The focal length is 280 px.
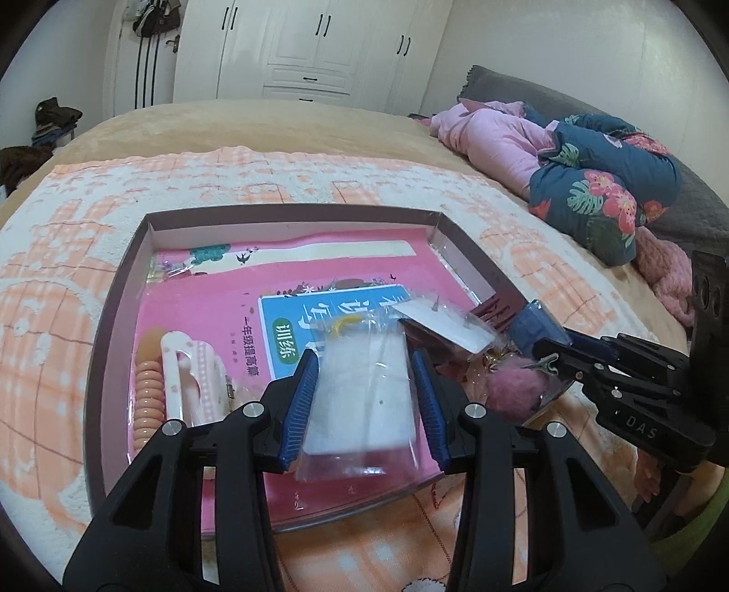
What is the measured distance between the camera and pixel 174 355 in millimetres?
116

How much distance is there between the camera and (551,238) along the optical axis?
47.1 centimetres

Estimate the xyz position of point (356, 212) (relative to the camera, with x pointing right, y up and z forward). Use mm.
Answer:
(-7, 75, 265)

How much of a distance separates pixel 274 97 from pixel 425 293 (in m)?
2.483

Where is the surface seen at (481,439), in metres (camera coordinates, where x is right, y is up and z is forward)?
(0.031, -0.040, 0.062)

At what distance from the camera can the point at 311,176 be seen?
362 millimetres

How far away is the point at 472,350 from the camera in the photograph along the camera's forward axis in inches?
5.95

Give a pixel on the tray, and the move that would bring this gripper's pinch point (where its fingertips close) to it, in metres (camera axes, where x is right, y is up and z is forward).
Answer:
[282, 212], offset (-0.072, 0.103, 0.104)

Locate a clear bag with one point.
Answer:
(360, 392)

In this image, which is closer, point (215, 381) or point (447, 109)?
point (215, 381)

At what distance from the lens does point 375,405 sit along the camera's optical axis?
108 millimetres

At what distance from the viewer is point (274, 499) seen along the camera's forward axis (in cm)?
9.9

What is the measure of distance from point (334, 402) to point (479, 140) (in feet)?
2.960

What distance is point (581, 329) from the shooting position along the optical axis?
10.56 inches

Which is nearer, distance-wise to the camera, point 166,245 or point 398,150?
point 166,245

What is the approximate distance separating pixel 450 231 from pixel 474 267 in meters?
0.051

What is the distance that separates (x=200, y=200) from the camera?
0.883 ft

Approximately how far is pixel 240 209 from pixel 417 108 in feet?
9.650

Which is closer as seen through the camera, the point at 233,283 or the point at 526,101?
the point at 233,283
